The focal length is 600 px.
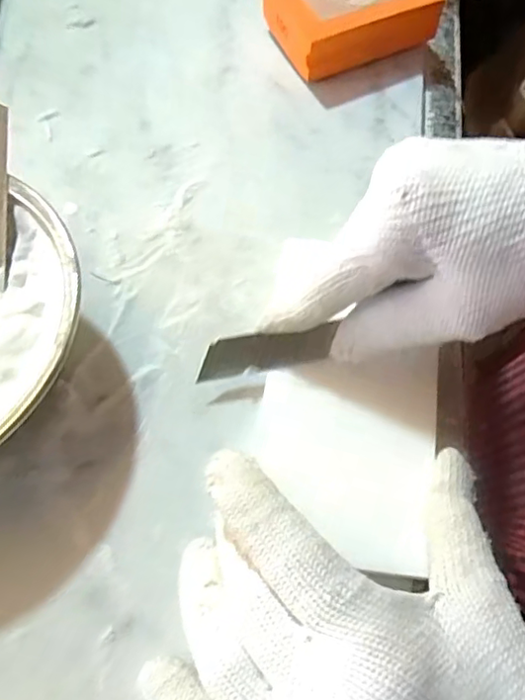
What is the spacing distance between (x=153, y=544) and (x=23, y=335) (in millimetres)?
97

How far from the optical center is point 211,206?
31.6cm

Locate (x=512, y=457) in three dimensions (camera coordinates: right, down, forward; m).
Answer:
(0.226, 0.097, 0.522)

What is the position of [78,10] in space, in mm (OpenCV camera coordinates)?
(-115, -214, 390)

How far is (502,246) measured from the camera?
0.653 feet

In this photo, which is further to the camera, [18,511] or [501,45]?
[501,45]

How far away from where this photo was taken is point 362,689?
0.545 ft

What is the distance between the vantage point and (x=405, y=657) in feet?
0.559

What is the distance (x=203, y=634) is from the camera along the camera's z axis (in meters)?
0.203

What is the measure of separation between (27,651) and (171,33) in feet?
1.150

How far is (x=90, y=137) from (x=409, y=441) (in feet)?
0.785

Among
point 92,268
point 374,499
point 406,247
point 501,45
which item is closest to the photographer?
point 406,247

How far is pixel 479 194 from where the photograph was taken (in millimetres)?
200

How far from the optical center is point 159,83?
36.1 centimetres

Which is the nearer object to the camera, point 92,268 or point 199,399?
point 199,399

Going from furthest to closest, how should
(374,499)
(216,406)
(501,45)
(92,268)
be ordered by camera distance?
(501,45) → (92,268) → (216,406) → (374,499)

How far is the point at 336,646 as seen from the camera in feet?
0.570

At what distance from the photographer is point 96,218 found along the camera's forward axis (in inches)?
12.41

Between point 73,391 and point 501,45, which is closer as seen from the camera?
point 73,391

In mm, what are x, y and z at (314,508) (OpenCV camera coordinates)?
(22, 65, 242)

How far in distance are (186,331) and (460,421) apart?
0.135 metres

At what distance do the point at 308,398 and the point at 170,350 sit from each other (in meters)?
0.069

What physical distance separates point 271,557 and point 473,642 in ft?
0.230
